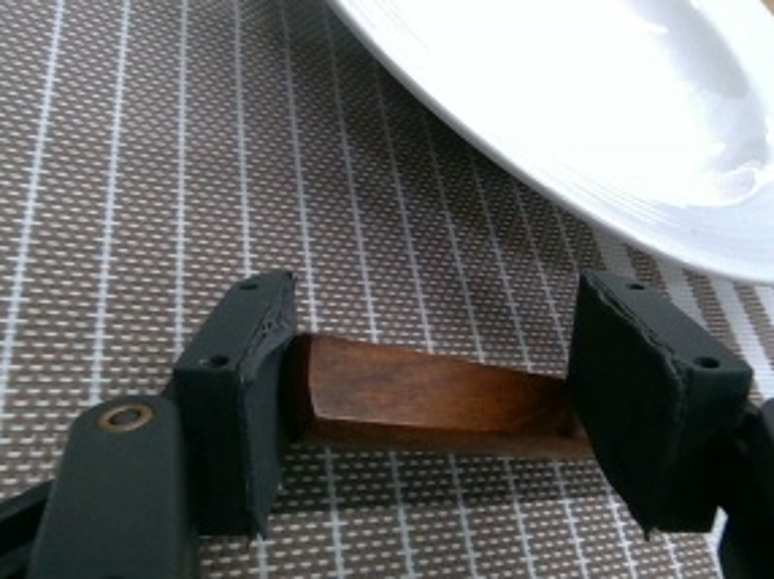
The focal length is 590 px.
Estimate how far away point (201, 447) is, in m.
0.073
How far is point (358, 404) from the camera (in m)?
0.088
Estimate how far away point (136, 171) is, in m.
0.115
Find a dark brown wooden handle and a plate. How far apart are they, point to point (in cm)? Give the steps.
Dark brown wooden handle: pixel (382, 399), depth ≈ 9.0 cm
Plate: pixel (648, 104), depth ≈ 20.7 cm
Offset in the image plane ≈ 12.8 cm
Depth offset = 20.7 - 9.0 = 11.7 cm
Straight-line distance = sqrt(offset in the image plane^2 + depth offset^2) = sqrt(12.8^2 + 11.7^2) = 17.3 cm
